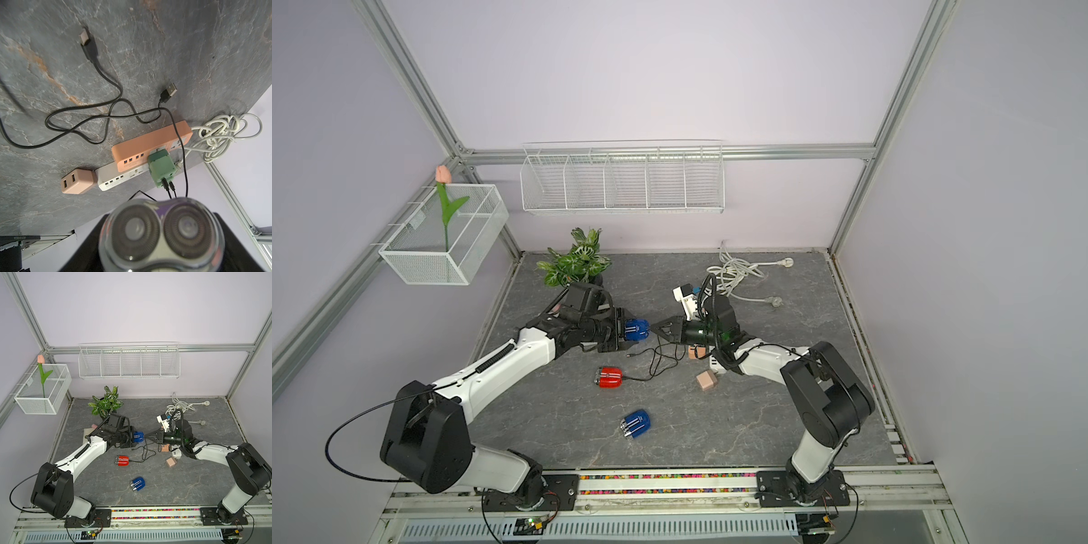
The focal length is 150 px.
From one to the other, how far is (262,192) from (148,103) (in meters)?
0.64

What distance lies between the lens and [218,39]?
0.586 ft

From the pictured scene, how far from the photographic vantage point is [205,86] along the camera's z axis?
0.24m

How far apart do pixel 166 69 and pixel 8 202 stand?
0.32 meters

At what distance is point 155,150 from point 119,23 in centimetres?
19.8

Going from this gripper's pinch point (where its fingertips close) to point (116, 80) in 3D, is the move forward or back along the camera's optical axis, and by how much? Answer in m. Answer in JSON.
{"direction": "forward", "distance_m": 0.077}

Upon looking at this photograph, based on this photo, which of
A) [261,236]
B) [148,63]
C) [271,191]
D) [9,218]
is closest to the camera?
[148,63]

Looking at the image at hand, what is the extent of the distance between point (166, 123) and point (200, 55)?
126 mm

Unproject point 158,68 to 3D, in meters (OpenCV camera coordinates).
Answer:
(0.028, -0.075, 0.179)

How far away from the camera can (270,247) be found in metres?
0.59

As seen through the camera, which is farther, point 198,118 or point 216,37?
point 198,118

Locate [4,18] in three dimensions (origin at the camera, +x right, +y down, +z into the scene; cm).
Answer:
(-8.0, -6.8, 10.6)

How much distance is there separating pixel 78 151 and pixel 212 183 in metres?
0.75

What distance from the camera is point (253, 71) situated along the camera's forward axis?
269 millimetres

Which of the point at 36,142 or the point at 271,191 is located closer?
the point at 36,142

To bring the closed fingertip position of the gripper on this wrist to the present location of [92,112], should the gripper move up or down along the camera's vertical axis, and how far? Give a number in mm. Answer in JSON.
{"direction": "up", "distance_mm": 76}

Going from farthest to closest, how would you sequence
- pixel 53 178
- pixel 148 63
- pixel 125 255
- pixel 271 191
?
pixel 271 191, pixel 53 178, pixel 148 63, pixel 125 255

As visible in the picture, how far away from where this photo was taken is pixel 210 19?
0.505ft

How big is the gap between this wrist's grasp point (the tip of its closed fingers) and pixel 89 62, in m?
0.14

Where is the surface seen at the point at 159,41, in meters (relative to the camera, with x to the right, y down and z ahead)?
(0.025, -0.090, 0.153)

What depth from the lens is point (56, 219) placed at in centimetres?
46.5

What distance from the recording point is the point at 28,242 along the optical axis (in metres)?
0.49

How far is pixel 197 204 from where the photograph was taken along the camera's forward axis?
0.07 metres

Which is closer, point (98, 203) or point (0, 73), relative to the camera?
point (0, 73)

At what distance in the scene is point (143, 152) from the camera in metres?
0.27

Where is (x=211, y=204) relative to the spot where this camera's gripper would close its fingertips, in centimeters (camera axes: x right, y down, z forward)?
(37.0, 27.5, 63.4)
